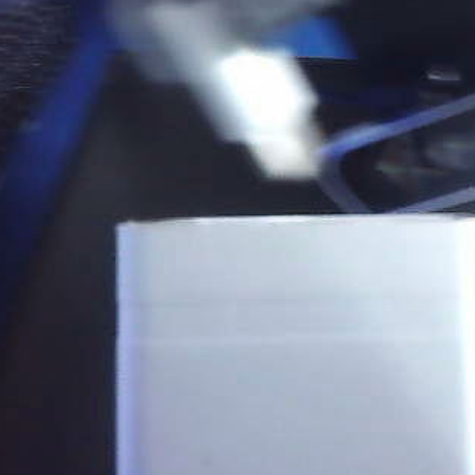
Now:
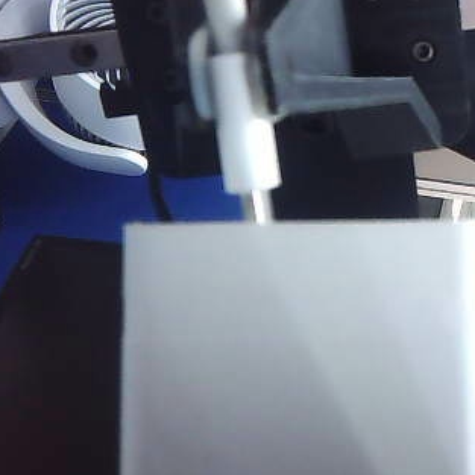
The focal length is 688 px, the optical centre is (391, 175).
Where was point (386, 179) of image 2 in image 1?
moved
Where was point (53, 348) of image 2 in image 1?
[142, 160]
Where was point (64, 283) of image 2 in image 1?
[142, 94]
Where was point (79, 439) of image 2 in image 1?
hidden
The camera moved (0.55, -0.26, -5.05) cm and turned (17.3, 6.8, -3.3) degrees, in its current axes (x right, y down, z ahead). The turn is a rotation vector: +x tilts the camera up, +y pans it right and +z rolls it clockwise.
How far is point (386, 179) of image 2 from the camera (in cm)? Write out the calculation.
Same point in image 1: it moved, so can't triangulate
Estimated depth ≈ 18.0 cm
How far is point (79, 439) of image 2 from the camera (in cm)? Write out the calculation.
Same point in image 1: hidden, so can't triangulate
Estimated depth ≈ 48.1 cm
